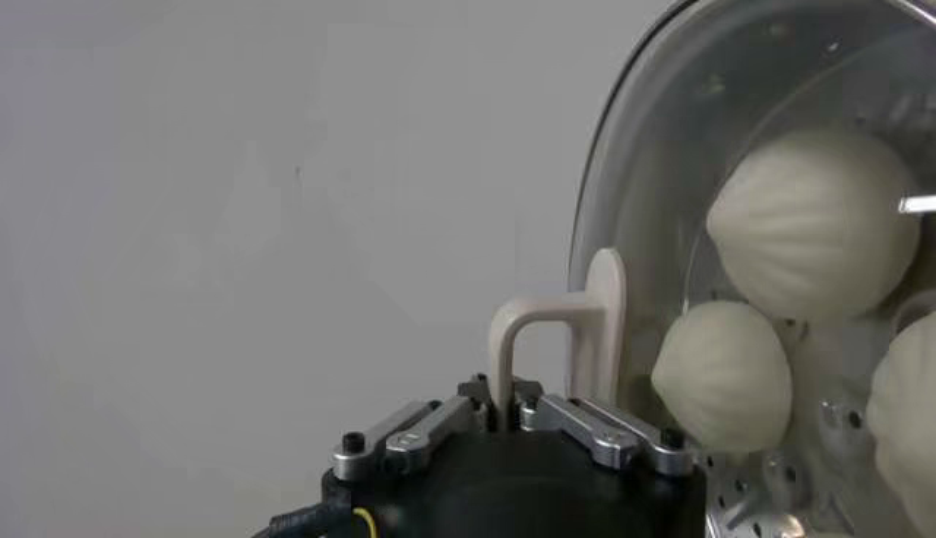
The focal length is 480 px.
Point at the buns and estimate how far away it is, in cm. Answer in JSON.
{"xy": [812, 220], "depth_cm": 16.8}
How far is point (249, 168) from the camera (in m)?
0.466
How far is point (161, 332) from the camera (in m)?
0.473
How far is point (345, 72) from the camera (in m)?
0.467
